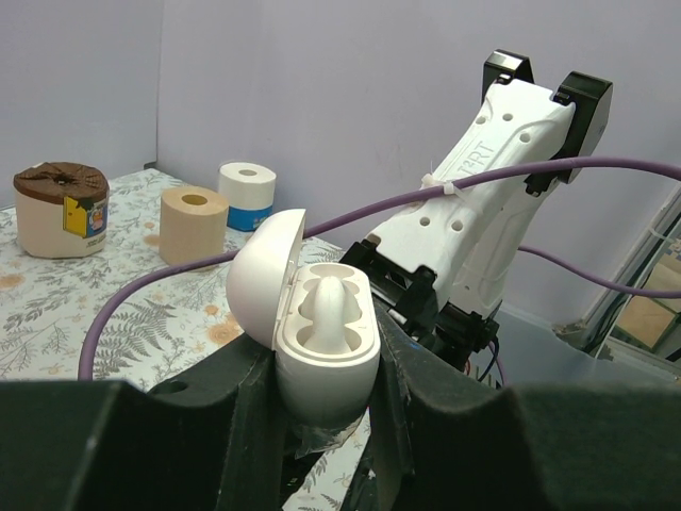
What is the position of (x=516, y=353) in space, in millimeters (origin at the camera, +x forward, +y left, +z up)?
(823, -366, -187)

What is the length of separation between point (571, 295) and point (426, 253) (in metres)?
0.665

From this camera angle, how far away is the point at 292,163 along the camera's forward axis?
35.63 inches

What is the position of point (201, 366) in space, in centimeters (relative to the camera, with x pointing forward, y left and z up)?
(8.6, 2.7, -2.2)

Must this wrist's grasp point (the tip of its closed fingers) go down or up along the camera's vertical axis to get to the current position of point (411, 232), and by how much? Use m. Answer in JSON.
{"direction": "up", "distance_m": 0.036}

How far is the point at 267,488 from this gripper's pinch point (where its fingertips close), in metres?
0.072

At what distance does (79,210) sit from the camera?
597 millimetres

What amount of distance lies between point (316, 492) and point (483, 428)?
0.443 m

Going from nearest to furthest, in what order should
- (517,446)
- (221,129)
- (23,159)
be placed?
(517,446) < (23,159) < (221,129)

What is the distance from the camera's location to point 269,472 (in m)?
0.086

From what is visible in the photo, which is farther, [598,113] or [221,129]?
[221,129]

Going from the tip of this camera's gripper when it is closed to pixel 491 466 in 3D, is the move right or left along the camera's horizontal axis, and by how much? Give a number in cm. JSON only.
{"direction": "right", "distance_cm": 1.6}

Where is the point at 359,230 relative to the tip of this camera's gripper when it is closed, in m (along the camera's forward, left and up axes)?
(0.754, -0.060, 0.080)

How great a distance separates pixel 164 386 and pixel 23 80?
0.841 m

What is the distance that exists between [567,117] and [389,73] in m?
0.517

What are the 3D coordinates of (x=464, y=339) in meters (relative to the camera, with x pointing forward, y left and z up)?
(0.545, -0.173, -0.104)

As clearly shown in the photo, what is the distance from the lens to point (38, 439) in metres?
0.032

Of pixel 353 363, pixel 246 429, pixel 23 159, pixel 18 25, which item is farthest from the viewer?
pixel 23 159

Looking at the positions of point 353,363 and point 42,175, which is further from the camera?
point 42,175

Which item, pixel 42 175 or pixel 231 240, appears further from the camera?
pixel 231 240

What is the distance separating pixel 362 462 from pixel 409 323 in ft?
0.922

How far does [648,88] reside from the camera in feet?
2.083

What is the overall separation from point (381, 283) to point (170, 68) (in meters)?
0.883

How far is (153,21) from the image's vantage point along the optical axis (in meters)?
0.871

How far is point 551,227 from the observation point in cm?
76.9

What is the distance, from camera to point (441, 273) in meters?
0.274

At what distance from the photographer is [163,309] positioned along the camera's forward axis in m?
0.595
